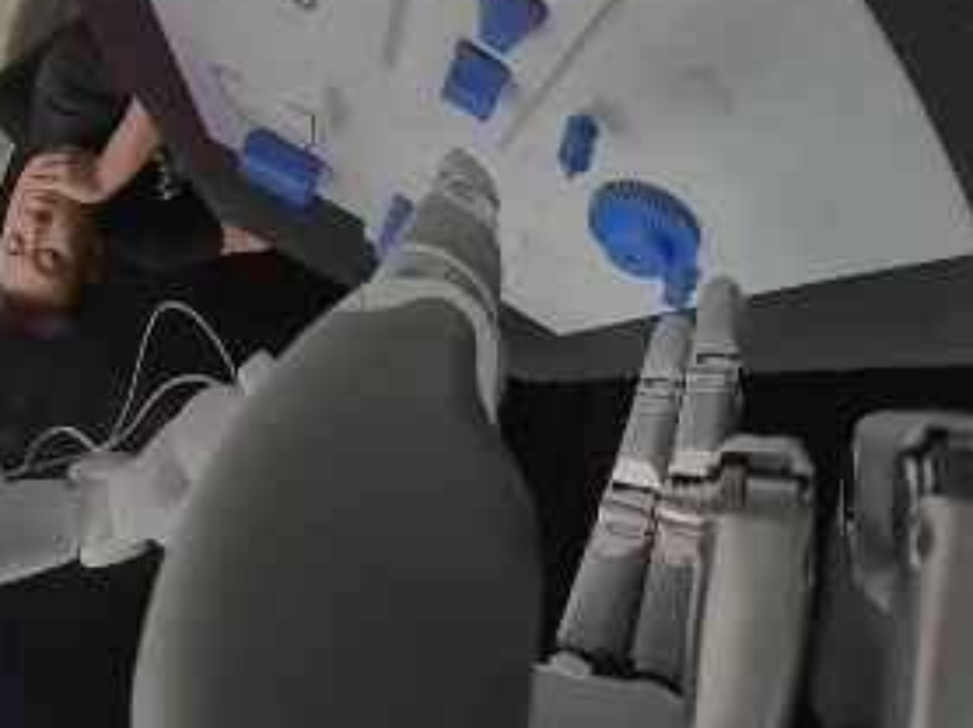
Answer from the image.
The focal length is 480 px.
Query: Where along the depth axis is the gear, counting from the camera? Give it in mm. Digits only.
Result: 227
Query: How wide does the gear measure? Give it in mm. Digits only.
Result: 42
Query: How long is the gear in reality? Give it in mm. Digits only.
Result: 66
